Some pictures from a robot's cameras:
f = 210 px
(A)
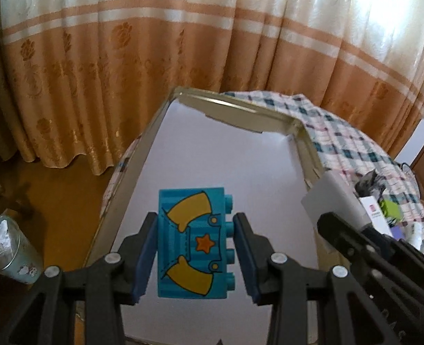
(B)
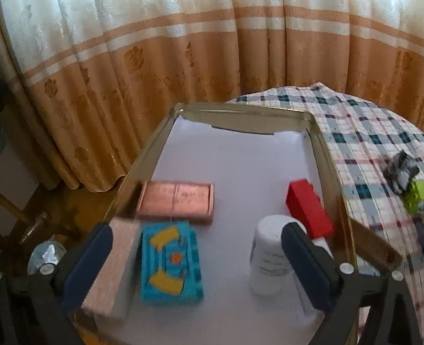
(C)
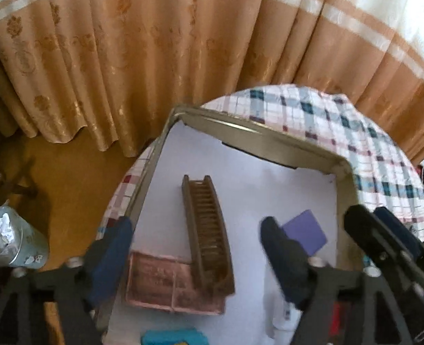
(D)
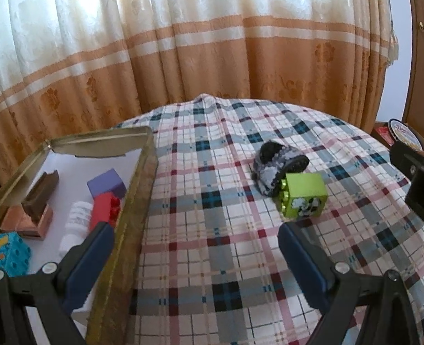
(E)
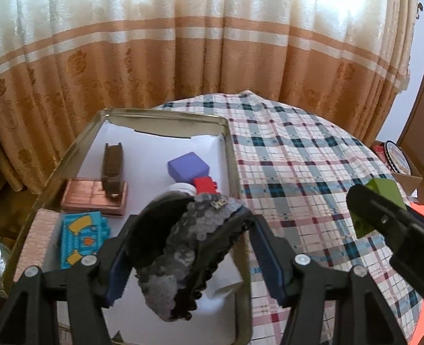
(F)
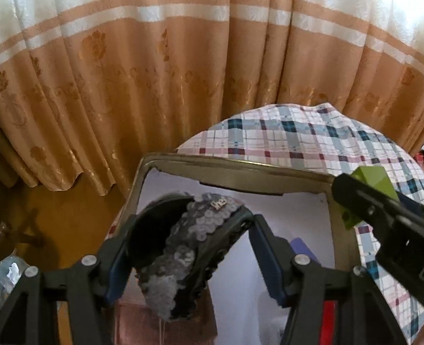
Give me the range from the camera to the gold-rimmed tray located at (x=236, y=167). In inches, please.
7.7
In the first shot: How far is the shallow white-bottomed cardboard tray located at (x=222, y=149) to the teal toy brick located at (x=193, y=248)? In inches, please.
6.9
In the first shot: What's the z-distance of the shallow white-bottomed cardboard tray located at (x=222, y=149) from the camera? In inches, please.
10.4
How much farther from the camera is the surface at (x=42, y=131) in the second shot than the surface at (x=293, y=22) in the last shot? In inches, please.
16.2
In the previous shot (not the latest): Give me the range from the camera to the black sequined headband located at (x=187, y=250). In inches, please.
3.5
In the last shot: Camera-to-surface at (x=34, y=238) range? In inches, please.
25.3
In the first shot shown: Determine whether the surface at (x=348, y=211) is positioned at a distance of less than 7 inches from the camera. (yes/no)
Yes
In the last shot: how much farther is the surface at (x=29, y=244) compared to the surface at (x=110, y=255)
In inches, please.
22.8
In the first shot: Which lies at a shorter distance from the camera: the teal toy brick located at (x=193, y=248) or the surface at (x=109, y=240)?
teal toy brick located at (x=193, y=248)
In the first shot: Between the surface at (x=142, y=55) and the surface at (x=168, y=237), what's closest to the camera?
surface at (x=168, y=237)
